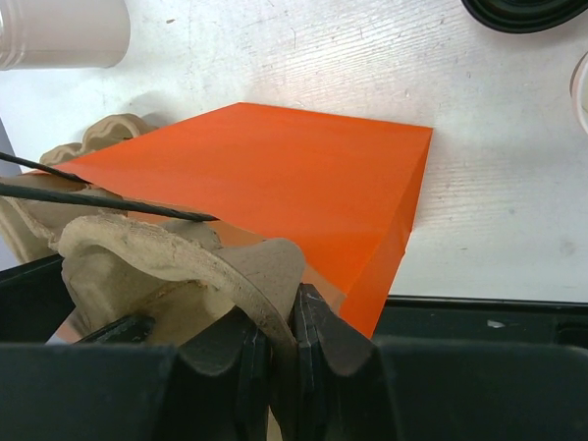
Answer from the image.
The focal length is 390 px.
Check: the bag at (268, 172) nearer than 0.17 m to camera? No
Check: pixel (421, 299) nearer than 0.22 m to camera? No
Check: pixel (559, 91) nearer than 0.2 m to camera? No
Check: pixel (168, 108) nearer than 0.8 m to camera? Yes
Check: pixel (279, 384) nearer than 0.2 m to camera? Yes
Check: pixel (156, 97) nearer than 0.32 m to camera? No
